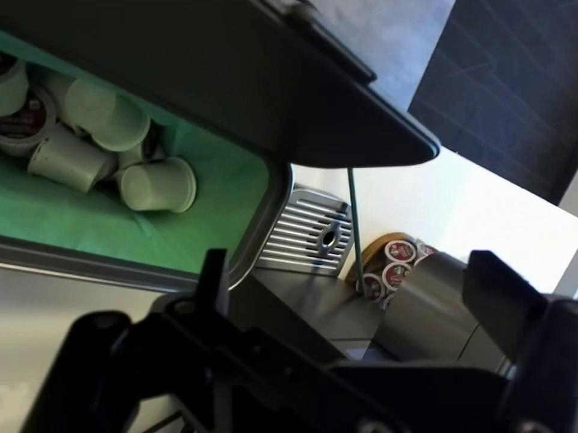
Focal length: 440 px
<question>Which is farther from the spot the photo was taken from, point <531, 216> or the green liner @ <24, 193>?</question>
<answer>Seen from the camera, of point <531, 216> and the green liner @ <24, 193> the further one is point <531, 216>.</answer>
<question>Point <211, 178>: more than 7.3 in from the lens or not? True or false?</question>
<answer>true</answer>
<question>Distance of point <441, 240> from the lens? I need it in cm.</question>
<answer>Point <441, 240> appears at a camera distance of 92.8 cm.</answer>
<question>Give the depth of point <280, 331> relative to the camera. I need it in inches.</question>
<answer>Point <280, 331> appears at a camera distance of 19.4 in.</answer>
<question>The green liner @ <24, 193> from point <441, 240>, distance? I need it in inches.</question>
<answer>A string stretched from the green liner @ <24, 193> to point <441, 240> would measure 31.6 in.</answer>
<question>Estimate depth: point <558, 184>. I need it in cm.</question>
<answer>The estimated depth of point <558, 184> from the camera is 356.0 cm.</answer>
